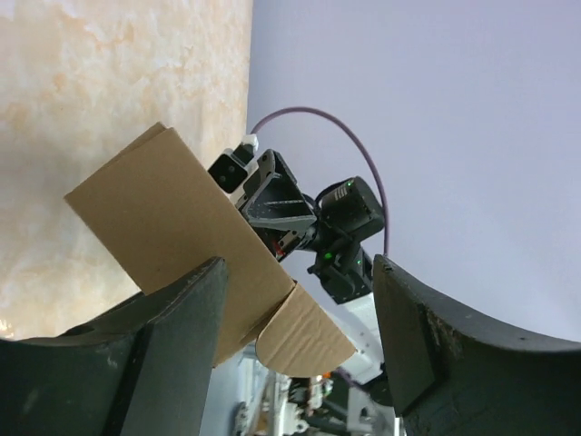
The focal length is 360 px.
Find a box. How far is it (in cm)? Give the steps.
Location: (152, 203)
Edges: (113, 157), (295, 376)
Size in the image = √((295 − 113)² + (376 − 157)²) = 285 px
Physical size ≈ 12.5 cm
Distance = focal length × physical size / size in the image = 360 × 12.5 / 285 = 15.8 cm
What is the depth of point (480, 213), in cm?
75.0
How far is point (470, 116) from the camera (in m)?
0.734
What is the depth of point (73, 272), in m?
0.304
